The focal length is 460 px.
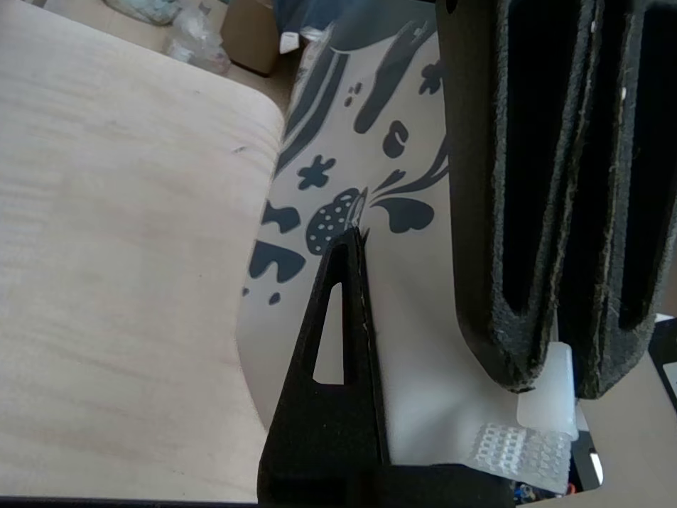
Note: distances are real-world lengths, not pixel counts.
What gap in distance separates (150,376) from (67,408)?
0.03 meters

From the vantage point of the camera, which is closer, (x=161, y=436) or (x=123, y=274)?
(x=161, y=436)

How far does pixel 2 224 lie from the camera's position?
20.3cm

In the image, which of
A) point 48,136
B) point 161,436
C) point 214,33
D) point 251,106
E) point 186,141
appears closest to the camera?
point 161,436

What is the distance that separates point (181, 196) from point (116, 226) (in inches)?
1.65

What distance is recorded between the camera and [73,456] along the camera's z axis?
6.67 inches

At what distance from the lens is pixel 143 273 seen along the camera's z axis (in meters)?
0.22

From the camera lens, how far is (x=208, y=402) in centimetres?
20.8

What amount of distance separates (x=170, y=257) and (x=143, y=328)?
0.04m

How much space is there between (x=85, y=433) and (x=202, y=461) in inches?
1.90

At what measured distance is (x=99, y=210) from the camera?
230 mm

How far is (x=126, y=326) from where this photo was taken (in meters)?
0.21

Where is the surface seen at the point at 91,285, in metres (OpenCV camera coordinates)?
(-0.115, 0.015, 0.209)

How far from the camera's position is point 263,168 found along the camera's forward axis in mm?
302

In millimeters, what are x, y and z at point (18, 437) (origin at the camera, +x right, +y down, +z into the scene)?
(-119, 68, 165)

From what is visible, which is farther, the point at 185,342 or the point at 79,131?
the point at 79,131

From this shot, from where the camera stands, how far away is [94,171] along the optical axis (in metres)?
0.24

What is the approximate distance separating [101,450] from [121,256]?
0.09 metres

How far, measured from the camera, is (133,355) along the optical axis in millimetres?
201

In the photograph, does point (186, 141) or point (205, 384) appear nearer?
point (205, 384)

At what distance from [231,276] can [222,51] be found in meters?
1.48

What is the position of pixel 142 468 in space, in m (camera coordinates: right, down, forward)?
(-0.079, 0.086, 0.179)

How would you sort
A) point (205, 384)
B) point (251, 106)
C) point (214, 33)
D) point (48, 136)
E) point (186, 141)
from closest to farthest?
point (205, 384)
point (48, 136)
point (186, 141)
point (251, 106)
point (214, 33)
